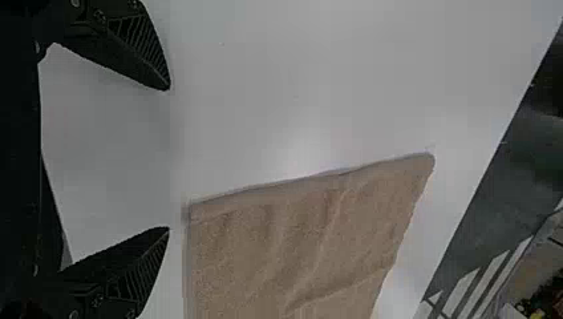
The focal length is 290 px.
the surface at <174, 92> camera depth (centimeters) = 19.9
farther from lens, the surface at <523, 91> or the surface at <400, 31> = surface at <523, 91>
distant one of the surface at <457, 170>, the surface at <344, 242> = surface at <457, 170>
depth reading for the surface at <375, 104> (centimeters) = 30.2
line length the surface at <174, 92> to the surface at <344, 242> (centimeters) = 27.8
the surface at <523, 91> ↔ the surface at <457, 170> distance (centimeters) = 16.0
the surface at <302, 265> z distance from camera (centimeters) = 33.9
